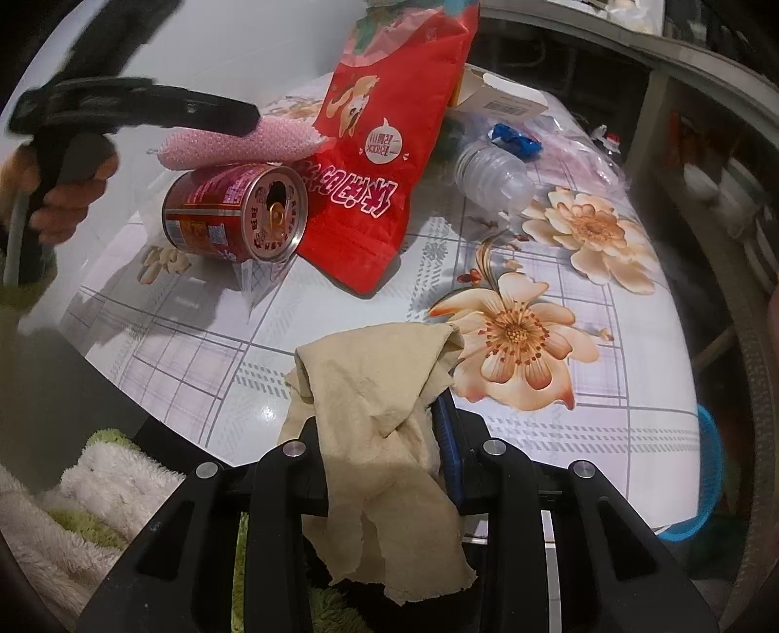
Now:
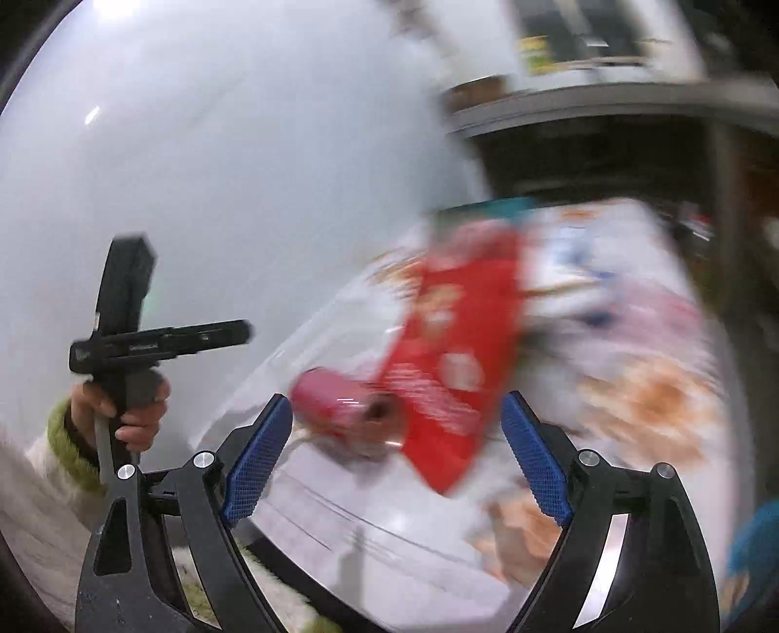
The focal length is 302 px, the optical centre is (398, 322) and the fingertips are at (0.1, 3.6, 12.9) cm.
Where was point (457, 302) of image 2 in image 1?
[381, 82]
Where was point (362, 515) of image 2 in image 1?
[253, 339]
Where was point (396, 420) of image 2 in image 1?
[300, 211]
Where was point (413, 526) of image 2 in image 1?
[317, 338]
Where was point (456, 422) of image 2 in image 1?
[375, 204]
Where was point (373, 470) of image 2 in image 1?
[268, 280]
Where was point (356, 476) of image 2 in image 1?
[247, 294]
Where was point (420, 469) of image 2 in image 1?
[327, 267]
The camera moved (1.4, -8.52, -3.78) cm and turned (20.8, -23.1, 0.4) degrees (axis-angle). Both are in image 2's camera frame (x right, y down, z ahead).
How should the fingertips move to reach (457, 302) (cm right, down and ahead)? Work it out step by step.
In image 1: (381, 82)
Lens distortion: too large to triangulate
Estimated depth ≈ 22.7 cm
Right of the camera = (x - centre x) × depth / focal length = (457 - 398) × 22.7 / 302 = 4.4 cm
Down from the camera = (y - centre y) × depth / focal length = (302 - 322) × 22.7 / 302 = -1.5 cm
From the fingertips = (right, down, depth) - fingertips = (4.4, -1.5, 22.7) - (0.1, 3.6, 12.9) = (4.3, -5.1, 9.8) cm
Between the fingers? no
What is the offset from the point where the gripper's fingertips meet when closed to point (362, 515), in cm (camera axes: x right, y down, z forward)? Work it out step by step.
In image 1: (253, 339)
Lens distortion: too large to triangulate
Estimated depth ≈ 21.0 cm
Right of the camera ≈ -3.0 cm
Down from the camera ≈ 15.9 cm
From the fingertips = (right, down, depth) - fingertips = (-3.0, 15.9, 21.0) - (0.1, 3.6, 12.9) = (-3.1, 12.3, 8.1) cm
Between the fingers? no
